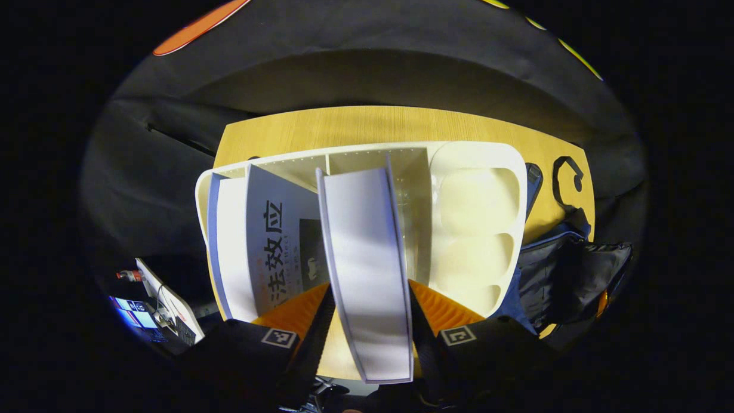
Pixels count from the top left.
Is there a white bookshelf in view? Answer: yes
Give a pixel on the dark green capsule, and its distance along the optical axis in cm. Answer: I can't see the dark green capsule here.
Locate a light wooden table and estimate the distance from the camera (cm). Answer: column 384, row 125, 32 centimetres
